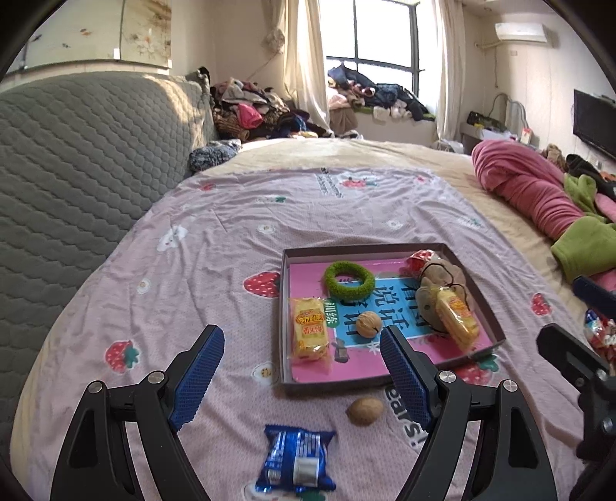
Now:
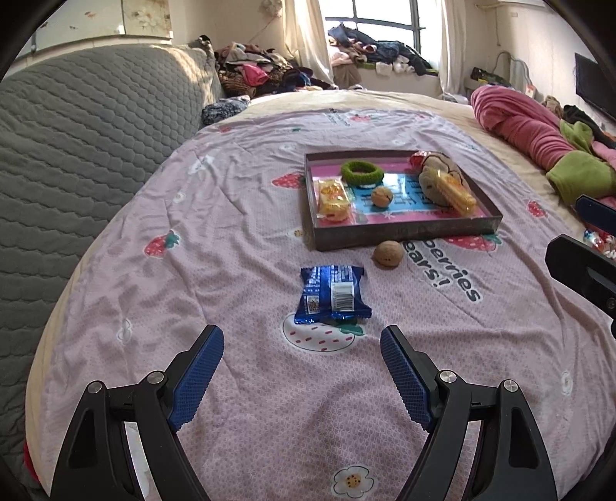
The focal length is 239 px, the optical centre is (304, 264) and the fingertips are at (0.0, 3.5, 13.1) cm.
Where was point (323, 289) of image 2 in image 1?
[285, 464]
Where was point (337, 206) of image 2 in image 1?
[313, 349]
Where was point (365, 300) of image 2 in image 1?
[332, 469]
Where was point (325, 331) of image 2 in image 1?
out of view
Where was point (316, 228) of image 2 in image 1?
[286, 380]
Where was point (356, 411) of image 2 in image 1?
out of view
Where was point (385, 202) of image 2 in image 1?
[372, 334]
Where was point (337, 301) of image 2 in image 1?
[299, 479]
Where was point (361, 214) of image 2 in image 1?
[342, 348]
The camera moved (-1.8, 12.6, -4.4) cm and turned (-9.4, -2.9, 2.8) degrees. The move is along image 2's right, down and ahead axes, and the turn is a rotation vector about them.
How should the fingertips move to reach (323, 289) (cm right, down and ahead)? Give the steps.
In image 1: (285, 464)
Lens distortion: too large to triangulate
Estimated depth ≈ 22.6 cm
Right of the camera = (x - centre x) · depth / focal length = (323 - 304) · 22.6 / 239 = 1.8 cm
Down from the camera = (y - centre y) · depth / focal length = (289 - 264) · 22.6 / 239 = 2.4 cm
From the fingertips = (right, down, depth) - fingertips = (1.8, 2.4, 22.6) - (0.0, 3.5, 13.1) = (1.8, -1.1, 9.5) cm
Would the fingertips close on that exact spot? no
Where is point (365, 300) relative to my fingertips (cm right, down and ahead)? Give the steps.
In image 1: (332, 469)
Lens distortion: too large to triangulate
Estimated depth ≈ 23.5 cm
Right of the camera ≈ 6.2 cm
Down from the camera ≈ 3.7 cm
From the fingertips = (right, down, depth) - fingertips = (6.2, 3.7, 23.5) - (0.0, 3.5, 13.1) = (6.2, 0.2, 10.4) cm
Would the fingertips close on that exact spot? no
